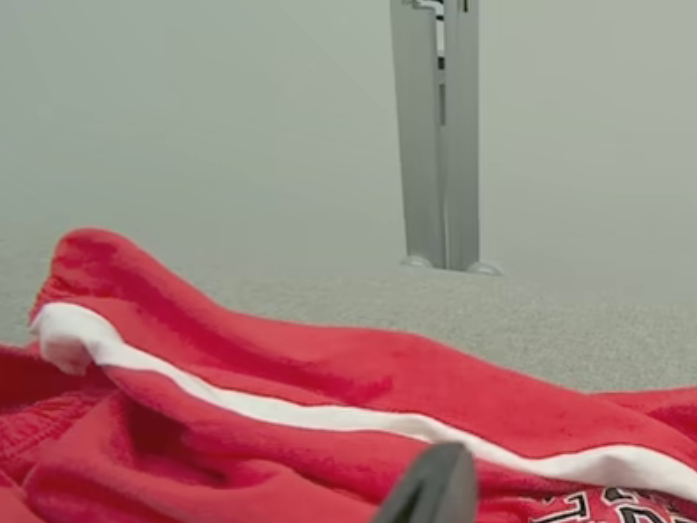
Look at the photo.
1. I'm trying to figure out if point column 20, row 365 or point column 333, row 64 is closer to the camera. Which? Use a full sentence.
Out of point column 20, row 365 and point column 333, row 64, closest to the camera is point column 20, row 365.
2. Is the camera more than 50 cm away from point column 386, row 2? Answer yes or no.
yes
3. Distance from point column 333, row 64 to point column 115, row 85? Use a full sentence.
The direct distance between point column 115, row 85 and point column 333, row 64 works out to 21.7 cm.
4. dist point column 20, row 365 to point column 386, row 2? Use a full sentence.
The distance from point column 20, row 365 to point column 386, row 2 is 56.0 cm.
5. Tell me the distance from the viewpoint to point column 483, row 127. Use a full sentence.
From where the picture was taken, point column 483, row 127 is about 82.3 cm away.
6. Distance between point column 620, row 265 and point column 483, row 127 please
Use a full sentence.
As the crow flies, point column 620, row 265 to point column 483, row 127 is 18.0 cm.
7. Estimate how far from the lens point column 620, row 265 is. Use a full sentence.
Point column 620, row 265 appears at a camera distance of 81.8 cm.
